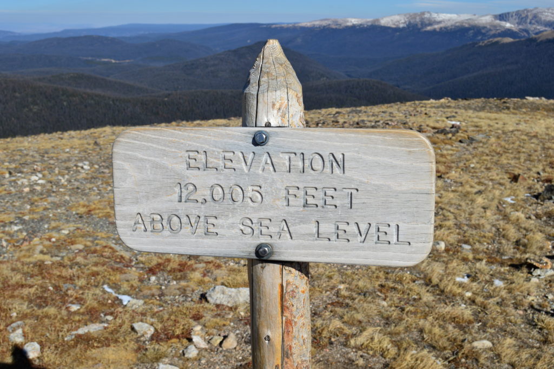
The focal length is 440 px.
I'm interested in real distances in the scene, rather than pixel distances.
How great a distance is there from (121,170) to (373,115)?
1776 cm

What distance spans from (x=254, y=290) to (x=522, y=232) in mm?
6863

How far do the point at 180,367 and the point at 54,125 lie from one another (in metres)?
48.8

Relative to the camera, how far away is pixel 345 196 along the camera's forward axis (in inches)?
80.0

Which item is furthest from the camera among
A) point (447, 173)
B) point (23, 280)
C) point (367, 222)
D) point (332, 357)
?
point (447, 173)

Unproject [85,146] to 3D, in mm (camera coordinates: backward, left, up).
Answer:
(-14156, 6175, 1240)

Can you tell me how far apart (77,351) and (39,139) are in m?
14.0

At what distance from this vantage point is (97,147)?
45.5 ft

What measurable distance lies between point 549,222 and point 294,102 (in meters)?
7.76

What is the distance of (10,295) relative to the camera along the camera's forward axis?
5.05m

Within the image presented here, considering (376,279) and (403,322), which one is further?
(376,279)

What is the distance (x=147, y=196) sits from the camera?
7.07ft

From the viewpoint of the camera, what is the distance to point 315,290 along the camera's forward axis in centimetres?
569

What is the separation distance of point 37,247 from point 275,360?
5.40 meters

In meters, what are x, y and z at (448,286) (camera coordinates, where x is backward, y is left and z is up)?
(-5.68, -2.23, -1.32)

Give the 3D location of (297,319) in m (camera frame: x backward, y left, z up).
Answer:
(-2.37, -0.11, -0.73)

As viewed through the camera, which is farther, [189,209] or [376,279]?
[376,279]

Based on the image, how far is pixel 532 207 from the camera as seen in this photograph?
8.81m

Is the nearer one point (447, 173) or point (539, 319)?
point (539, 319)

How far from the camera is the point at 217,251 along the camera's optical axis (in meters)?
2.19

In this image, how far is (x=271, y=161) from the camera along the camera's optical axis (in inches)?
81.0

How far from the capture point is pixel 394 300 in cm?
543

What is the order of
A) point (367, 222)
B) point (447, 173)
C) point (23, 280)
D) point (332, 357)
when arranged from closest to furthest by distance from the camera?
1. point (367, 222)
2. point (332, 357)
3. point (23, 280)
4. point (447, 173)
